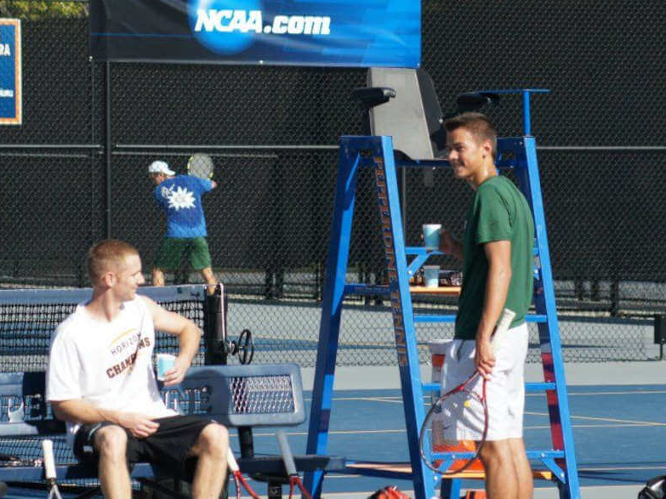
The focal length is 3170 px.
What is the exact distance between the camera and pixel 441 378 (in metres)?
13.0

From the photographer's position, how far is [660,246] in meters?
38.6

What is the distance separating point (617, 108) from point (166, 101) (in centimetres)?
673

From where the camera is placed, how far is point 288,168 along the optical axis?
41932mm

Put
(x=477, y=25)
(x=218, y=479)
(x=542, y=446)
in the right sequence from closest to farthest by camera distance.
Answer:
1. (x=218, y=479)
2. (x=542, y=446)
3. (x=477, y=25)

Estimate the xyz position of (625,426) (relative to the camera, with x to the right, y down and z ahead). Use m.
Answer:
(1.93, 1.17, 20.95)

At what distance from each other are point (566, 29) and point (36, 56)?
8169 millimetres

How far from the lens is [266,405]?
44.3ft

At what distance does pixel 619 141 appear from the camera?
38651 mm

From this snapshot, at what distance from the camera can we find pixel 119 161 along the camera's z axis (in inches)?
1715

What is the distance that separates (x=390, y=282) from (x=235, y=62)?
13.5m

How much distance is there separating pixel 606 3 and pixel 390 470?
84.5 feet

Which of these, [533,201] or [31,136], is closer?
[533,201]

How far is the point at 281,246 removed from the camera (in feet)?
137

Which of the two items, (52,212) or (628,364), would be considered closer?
(628,364)

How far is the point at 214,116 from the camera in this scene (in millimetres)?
42043

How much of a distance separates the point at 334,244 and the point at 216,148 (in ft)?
41.6

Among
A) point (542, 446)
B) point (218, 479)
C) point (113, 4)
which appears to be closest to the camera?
point (218, 479)

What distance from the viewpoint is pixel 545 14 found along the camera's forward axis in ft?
128

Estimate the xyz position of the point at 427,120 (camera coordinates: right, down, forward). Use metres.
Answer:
(0.44, -0.60, 14.68)

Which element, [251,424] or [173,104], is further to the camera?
[173,104]

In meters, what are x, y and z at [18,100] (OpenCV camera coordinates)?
(-2.67, -1.26, 26.87)

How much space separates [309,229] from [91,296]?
27281 millimetres
